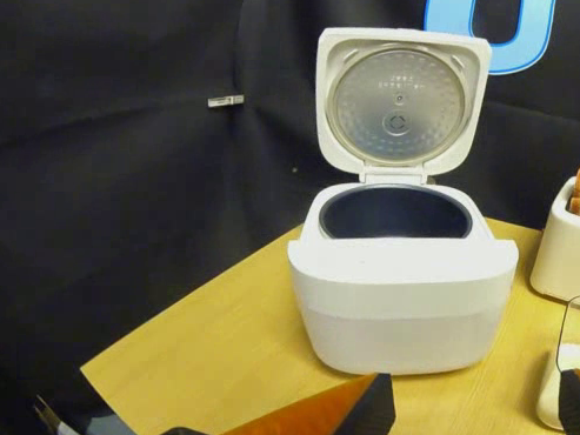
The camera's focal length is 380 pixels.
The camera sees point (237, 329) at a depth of 52.3 centimeters.
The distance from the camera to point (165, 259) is 102.6 centimeters.
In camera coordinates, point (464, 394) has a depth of 35.7 centimeters.
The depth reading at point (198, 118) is 96.5 centimeters.
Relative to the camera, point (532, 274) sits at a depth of 49.2 centimeters.
